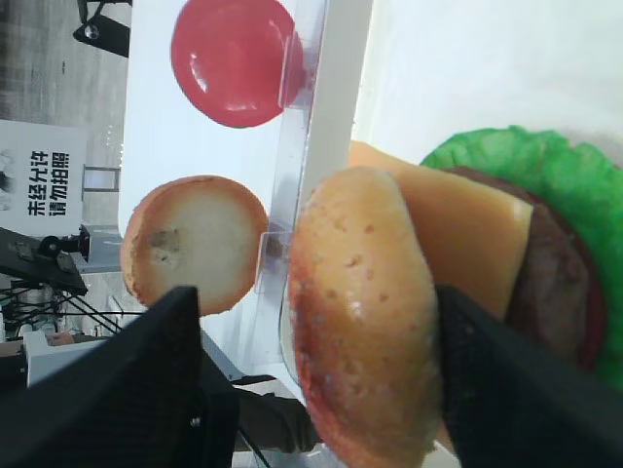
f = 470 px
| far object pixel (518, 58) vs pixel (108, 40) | pixel (108, 40) |
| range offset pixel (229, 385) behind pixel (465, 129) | 20.3 cm |
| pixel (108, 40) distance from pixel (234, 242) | 183.8 cm |
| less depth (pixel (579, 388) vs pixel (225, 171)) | pixel (579, 388) |
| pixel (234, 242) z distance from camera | 31.2 cm |
